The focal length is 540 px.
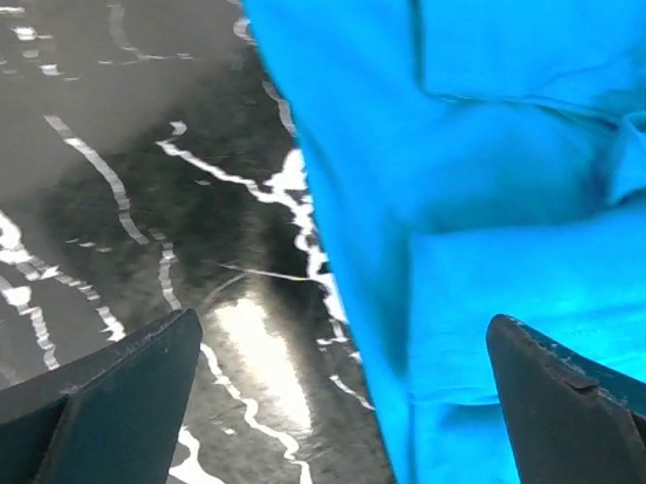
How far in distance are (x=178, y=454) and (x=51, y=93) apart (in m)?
0.15

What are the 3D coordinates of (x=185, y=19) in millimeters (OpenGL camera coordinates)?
(-47, 76, -186)

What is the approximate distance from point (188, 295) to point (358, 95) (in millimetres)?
97

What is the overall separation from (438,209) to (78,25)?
13.8cm

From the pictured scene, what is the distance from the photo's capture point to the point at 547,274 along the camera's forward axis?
0.18 m

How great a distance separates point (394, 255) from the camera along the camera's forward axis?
0.19m

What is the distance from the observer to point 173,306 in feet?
0.68

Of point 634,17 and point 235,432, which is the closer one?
point 634,17

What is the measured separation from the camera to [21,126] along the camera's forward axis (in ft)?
0.63

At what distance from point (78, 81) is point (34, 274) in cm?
7.3

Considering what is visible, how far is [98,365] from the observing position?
102 millimetres

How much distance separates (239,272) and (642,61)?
0.16m

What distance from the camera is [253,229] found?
7.93 inches

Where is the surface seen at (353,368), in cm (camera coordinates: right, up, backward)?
(1.2, -5.1, -21.4)

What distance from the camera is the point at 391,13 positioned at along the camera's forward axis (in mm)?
177

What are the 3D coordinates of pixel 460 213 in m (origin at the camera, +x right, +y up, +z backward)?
(0.049, 0.010, -0.188)

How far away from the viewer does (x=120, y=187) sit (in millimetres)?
197

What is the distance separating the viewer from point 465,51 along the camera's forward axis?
0.18 meters

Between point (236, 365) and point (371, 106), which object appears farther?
point (236, 365)

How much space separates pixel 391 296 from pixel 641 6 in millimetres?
129
